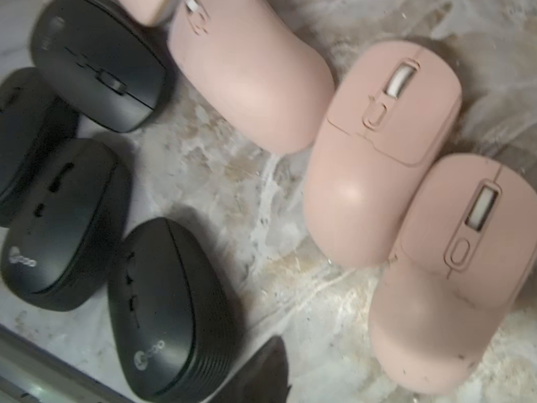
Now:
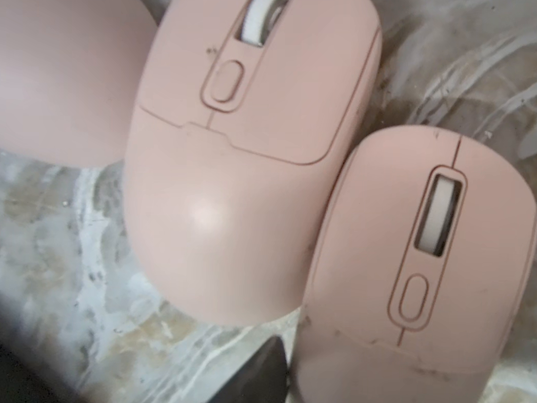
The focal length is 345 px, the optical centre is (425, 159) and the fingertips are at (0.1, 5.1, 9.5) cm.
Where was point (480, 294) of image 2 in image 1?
[502, 259]
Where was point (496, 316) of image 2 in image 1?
[511, 276]
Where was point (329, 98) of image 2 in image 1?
[427, 131]
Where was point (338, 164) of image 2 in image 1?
[426, 170]
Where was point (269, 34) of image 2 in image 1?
[401, 92]
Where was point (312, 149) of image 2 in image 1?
[415, 157]
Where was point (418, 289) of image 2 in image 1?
[463, 248]
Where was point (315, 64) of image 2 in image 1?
[423, 111]
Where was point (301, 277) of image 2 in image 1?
[391, 239]
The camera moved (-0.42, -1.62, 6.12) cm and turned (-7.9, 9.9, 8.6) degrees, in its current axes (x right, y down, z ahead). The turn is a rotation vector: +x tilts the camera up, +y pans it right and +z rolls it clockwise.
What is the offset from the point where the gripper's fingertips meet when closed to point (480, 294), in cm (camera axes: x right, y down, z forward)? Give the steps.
Same point in image 1: (502, 259)
Lens distortion: small
With the camera's turn undone = (502, 259) rotated by (7.9, -9.9, -8.6) degrees = (450, 200)
Disparity in y = 200 − 294 = -94 px
Pixels from centre = 200 − 159 = 41 px
Depth = (focal length × move down − pixels from centre × move ahead) / disparity = (345 × (-1.62) − 41 × 6.12) / (-94) = (-558.9 − 250.92) / (-94) = -809.82 / (-94) = 8.6 cm
Right of the camera ≈ 1.4 cm
Down from the camera ≈ 3.2 cm
Offset = (right, down, depth) − fingertips = (1.4, 3.2, 8.6) − (0.1, 5.1, 9.5) = (1.3, -1.9, -0.9) cm
Between the fingers? no
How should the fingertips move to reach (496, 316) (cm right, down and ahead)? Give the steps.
Same point in image 1: (511, 276)
Lens distortion: small
With the camera's turn undone = (511, 276) rotated by (7.9, -9.9, -8.6) degrees = (460, 214)
Disparity in y = 214 − 316 = -102 px
Pixels from centre = 214 − 159 = 55 px
Depth = (focal length × move down − pixels from centre × move ahead) / disparity = (345 × (-1.62) − 55 × 6.12) / (-102) = (-558.9 − 336.6) / (-102) = -895.5 / (-102) = 8.8 cm
Right of the camera ≈ 1.8 cm
Down from the camera ≈ 3.7 cm
Offset = (right, down, depth) − fingertips = (1.8, 3.7, 8.8) − (0.1, 5.1, 9.5) = (1.7, -1.4, -0.7) cm
Between the fingers? maybe
